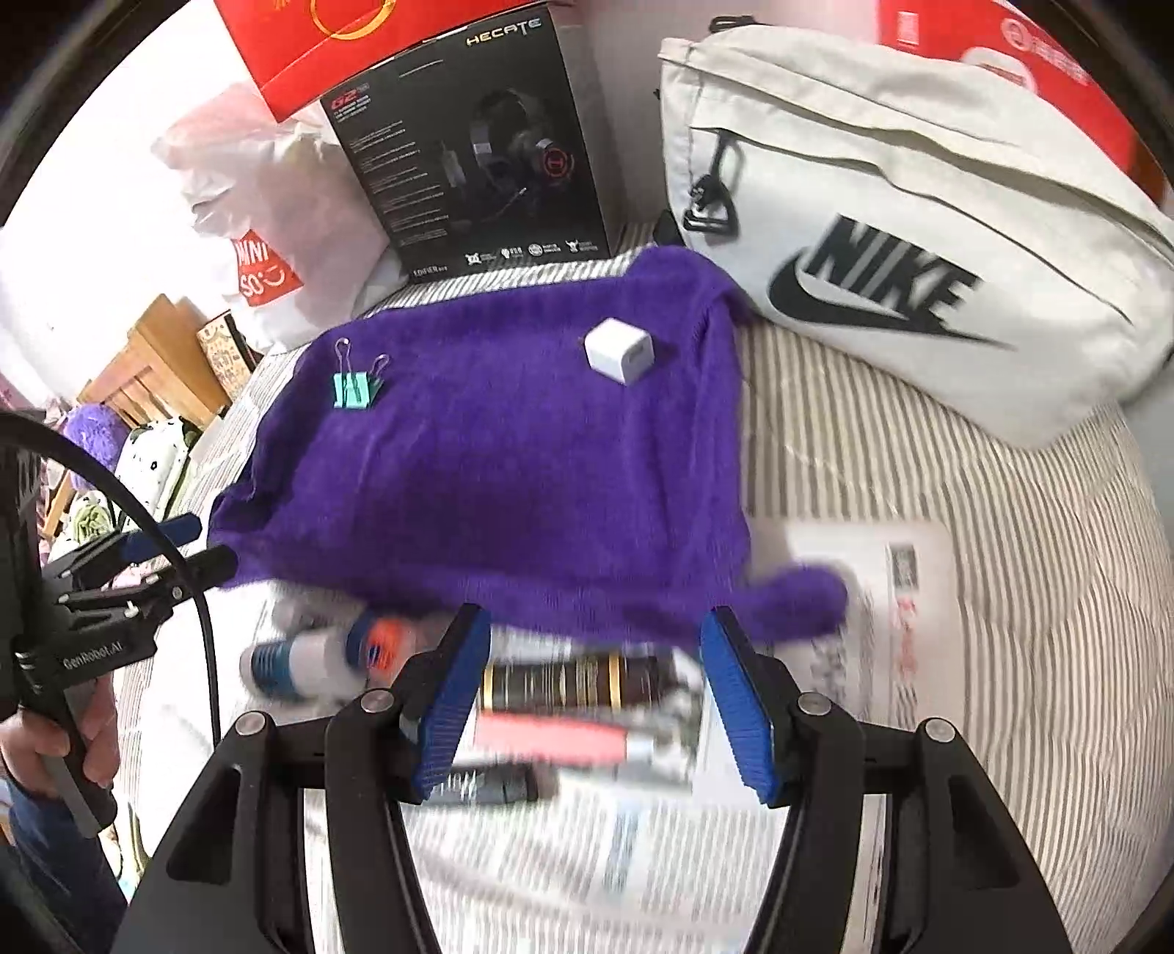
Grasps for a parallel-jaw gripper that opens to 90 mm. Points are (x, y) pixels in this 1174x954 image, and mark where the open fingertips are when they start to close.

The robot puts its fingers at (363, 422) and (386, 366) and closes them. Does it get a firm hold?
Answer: No

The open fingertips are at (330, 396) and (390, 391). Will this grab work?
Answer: Yes

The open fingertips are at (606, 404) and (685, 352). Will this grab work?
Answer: No

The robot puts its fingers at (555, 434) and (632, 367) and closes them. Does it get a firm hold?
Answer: No

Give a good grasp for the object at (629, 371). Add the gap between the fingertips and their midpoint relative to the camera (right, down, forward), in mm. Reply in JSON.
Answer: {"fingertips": [[582, 385], [656, 334]], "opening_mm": 59, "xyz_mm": [14, -84, 260]}

